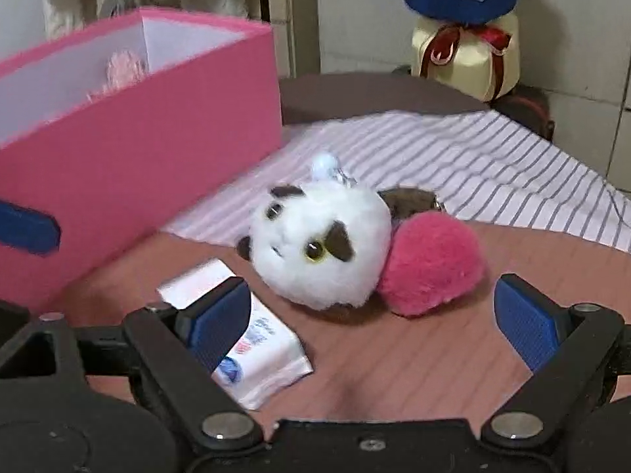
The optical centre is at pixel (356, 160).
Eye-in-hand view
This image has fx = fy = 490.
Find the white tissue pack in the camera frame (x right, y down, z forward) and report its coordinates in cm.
(-5.2, 7.8, 21.8)
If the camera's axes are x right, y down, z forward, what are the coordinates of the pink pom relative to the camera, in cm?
(3.1, 4.6, 24.5)
